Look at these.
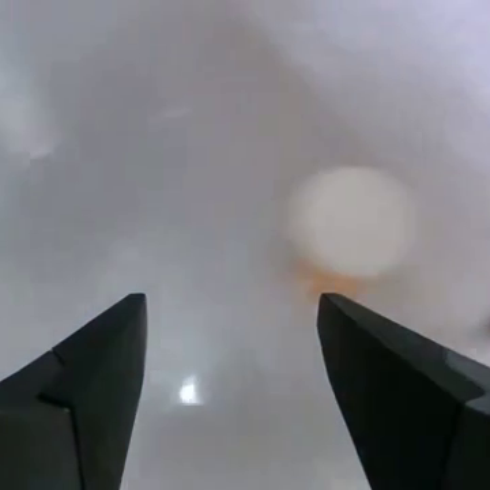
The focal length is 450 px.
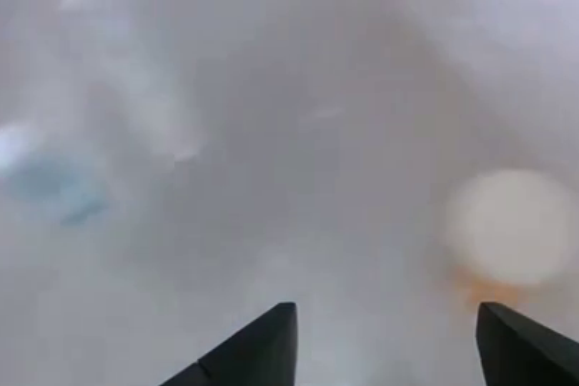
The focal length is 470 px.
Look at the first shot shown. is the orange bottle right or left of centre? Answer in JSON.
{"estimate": "right"}
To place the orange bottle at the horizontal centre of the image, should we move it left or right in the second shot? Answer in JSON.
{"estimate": "left"}
